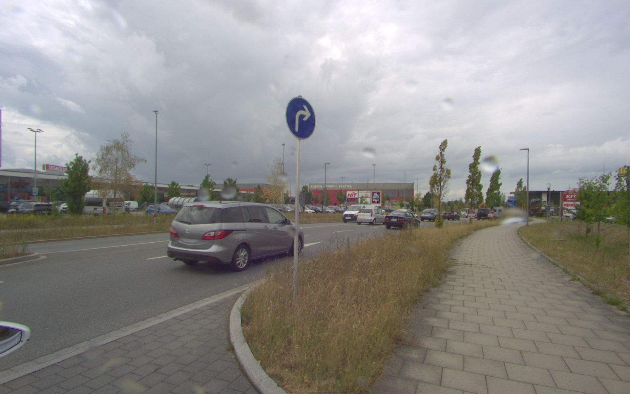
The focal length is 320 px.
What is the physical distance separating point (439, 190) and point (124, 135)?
2205 cm

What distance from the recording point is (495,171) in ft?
128

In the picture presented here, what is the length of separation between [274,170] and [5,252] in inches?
1232

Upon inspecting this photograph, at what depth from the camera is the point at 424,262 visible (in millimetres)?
7222

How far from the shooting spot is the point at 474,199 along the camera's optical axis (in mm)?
29978

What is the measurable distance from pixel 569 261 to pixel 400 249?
457cm

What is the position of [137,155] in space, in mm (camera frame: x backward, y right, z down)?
(-23689, -13045, -3356)

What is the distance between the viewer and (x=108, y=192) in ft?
72.3

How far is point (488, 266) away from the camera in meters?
8.26

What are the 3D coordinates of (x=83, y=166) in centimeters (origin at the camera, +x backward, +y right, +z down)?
(-2590, -1862, -284)

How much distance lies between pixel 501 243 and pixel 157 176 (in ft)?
100

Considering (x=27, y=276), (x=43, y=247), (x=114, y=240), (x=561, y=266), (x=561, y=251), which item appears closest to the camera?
(x=27, y=276)

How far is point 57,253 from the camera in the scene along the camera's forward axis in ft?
30.0

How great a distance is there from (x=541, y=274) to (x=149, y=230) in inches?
666

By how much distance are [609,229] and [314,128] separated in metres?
45.1

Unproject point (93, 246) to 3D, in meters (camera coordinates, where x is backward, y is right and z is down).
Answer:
(-11.10, -7.66, 1.43)

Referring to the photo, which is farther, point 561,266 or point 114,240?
point 114,240

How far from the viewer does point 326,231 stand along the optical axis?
63.7ft

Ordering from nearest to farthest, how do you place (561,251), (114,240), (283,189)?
(561,251) → (114,240) → (283,189)

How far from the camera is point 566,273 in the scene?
23.6 feet

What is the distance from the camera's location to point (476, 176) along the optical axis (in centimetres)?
3003

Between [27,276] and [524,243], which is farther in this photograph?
[524,243]

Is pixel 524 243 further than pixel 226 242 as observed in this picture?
Yes
